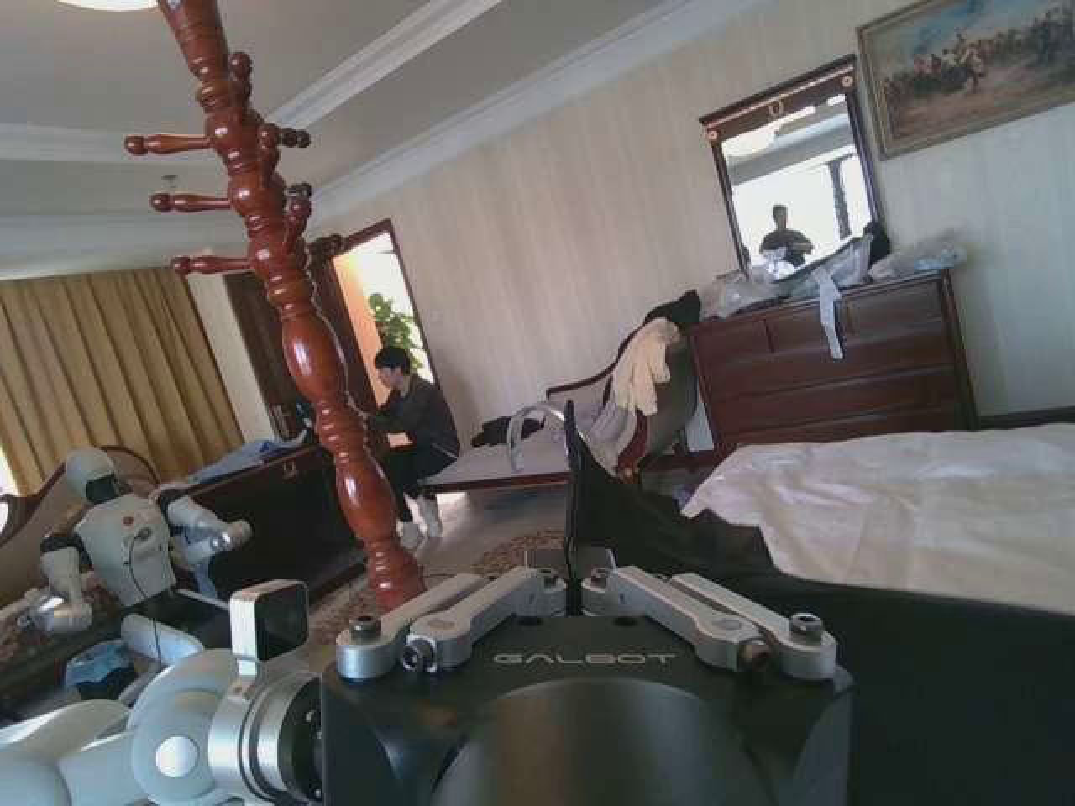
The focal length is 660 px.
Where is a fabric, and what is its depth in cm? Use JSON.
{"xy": [640, 370], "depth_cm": 323.2}
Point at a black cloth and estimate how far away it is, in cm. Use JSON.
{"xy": [420, 412], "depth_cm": 415.6}
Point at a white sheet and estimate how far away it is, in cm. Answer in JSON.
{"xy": [938, 512], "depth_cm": 119.1}
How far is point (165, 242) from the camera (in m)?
4.579
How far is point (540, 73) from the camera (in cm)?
388.3
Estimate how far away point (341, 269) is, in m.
5.305
